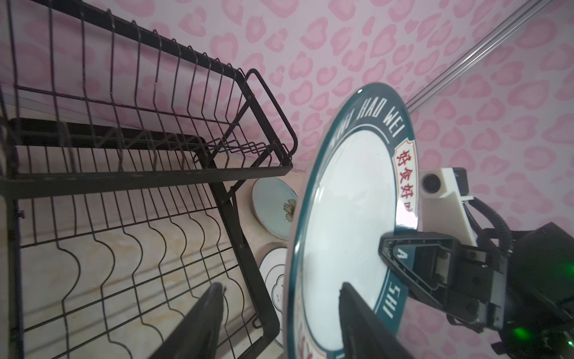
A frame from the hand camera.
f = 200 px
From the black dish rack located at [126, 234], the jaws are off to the right as seen in the photo.
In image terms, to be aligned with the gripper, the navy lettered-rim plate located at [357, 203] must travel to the left.
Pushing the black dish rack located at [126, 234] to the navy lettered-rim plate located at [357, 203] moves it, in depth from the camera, closer
